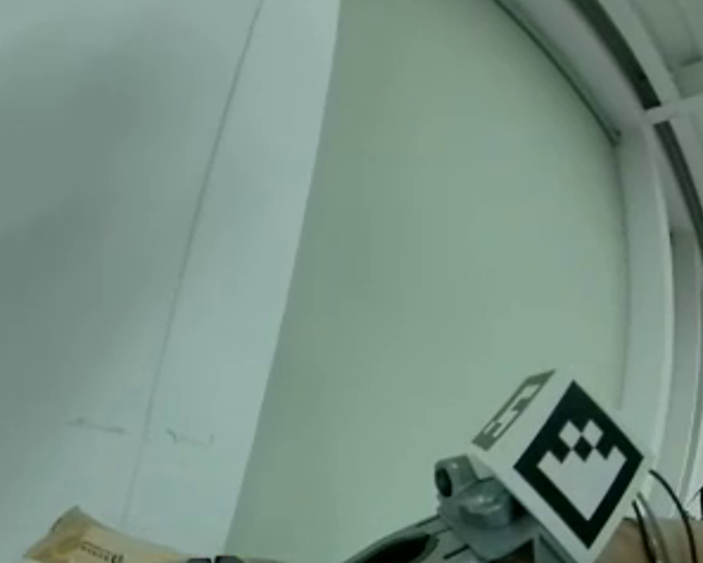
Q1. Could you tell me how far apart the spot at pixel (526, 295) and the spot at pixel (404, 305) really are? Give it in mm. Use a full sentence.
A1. The direct distance between the spot at pixel (526, 295) and the spot at pixel (404, 305) works out to 401 mm.

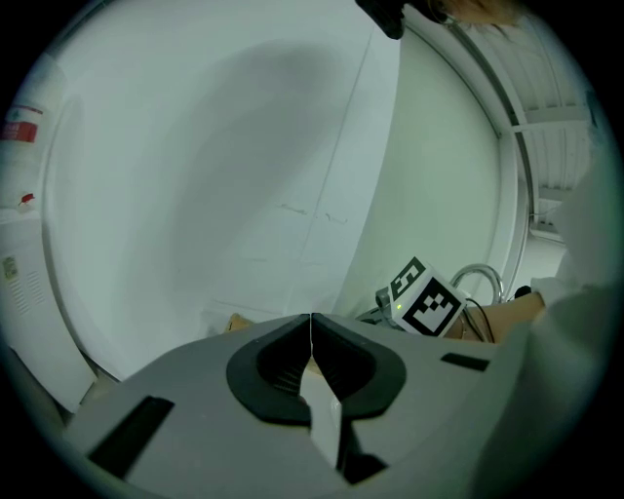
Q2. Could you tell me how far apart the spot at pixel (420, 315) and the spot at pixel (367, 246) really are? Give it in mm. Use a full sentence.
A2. The direct distance between the spot at pixel (420, 315) and the spot at pixel (367, 246) works out to 166 mm.

